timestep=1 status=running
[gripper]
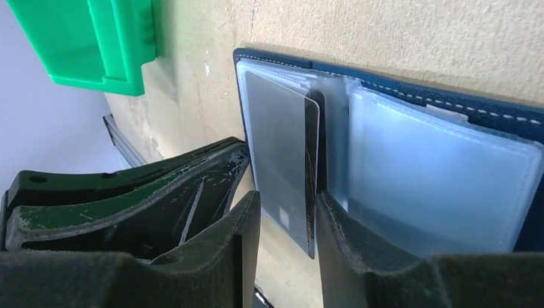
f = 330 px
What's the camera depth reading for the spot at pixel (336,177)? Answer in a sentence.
The photo places the spot at pixel (336,177) at a depth of 13.7 cm.

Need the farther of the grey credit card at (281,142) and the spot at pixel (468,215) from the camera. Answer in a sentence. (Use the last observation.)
Of the grey credit card at (281,142) and the spot at pixel (468,215), the more distant from the viewpoint is the grey credit card at (281,142).

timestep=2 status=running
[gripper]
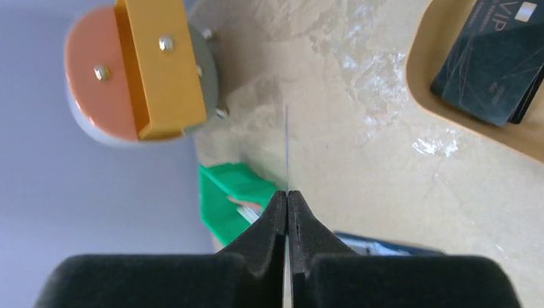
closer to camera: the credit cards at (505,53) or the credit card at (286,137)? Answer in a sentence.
Depth-wise, of the credit cards at (505,53) and the credit card at (286,137), the nearer is the credit cards.

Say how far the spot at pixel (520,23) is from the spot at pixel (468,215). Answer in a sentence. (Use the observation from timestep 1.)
Between the spot at pixel (520,23) and the spot at pixel (468,215), the distance is 5.3 cm.

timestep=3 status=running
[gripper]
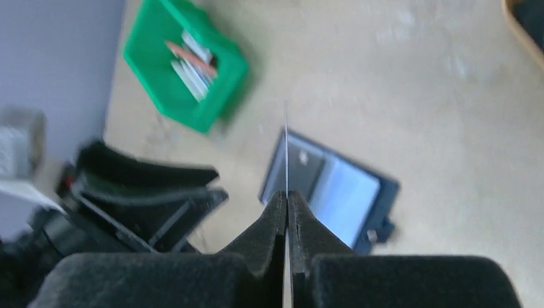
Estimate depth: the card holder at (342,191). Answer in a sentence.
In this image, the depth of the card holder at (342,191) is roughly 35.1 cm.

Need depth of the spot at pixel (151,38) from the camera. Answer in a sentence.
Relative to the camera, the spot at pixel (151,38) sits at a depth of 50.0 cm.

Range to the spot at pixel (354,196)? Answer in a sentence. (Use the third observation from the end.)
The distance between the lens and the spot at pixel (354,196) is 13.2 cm.

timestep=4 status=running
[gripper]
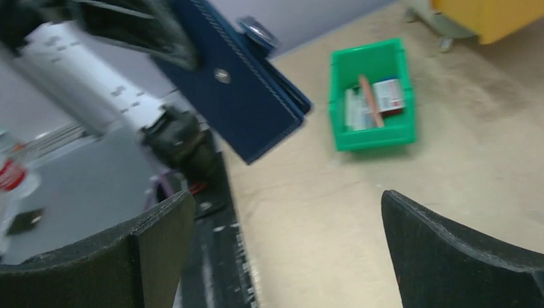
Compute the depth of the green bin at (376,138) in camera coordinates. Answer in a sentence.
From the look of it, the green bin at (376,138) is 48.3 cm from the camera.

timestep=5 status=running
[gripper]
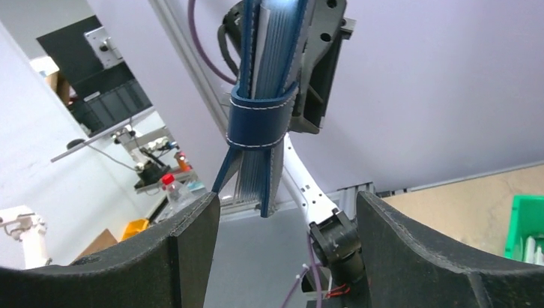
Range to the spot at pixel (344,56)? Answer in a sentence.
The photo places the spot at pixel (344,56) at a depth of 70.0 cm.

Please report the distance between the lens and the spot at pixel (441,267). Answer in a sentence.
Seen from the camera, the spot at pixel (441,267) lies at a depth of 6.4 cm.

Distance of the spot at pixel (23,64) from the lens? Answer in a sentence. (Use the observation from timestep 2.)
The spot at pixel (23,64) is at a depth of 69.6 cm.

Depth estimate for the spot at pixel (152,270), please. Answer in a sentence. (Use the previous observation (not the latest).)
The spot at pixel (152,270) is at a depth of 10.5 cm.

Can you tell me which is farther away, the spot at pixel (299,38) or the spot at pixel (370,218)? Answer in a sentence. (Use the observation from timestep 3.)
Between the spot at pixel (299,38) and the spot at pixel (370,218), the greater distance from the camera belongs to the spot at pixel (299,38).

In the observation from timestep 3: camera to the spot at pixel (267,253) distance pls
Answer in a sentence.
From where the picture was taken, the spot at pixel (267,253) is about 7.7 cm away.

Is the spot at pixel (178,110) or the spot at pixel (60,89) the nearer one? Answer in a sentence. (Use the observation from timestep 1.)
Of the two, the spot at pixel (178,110) and the spot at pixel (60,89), the one nearest the camera is the spot at pixel (178,110).

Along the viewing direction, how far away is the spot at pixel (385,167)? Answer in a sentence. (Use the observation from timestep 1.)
From the lens, the spot at pixel (385,167) is about 11.2 cm away.

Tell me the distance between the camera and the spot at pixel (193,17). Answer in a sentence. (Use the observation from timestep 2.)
The spot at pixel (193,17) is at a depth of 70.7 cm.

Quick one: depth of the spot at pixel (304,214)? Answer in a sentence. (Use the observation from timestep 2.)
From where the picture was taken, the spot at pixel (304,214) is about 10.8 cm away.

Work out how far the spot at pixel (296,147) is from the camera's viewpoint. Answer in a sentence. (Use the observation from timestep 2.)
The camera sees the spot at pixel (296,147) at a depth of 47.7 cm.

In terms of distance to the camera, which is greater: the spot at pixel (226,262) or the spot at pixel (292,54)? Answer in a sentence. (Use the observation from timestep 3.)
Given the spot at pixel (226,262) and the spot at pixel (292,54), the farther one from the lens is the spot at pixel (292,54).

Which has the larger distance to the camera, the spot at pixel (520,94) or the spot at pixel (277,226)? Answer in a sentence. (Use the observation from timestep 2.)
Between the spot at pixel (520,94) and the spot at pixel (277,226), the object deeper in the scene is the spot at pixel (520,94).

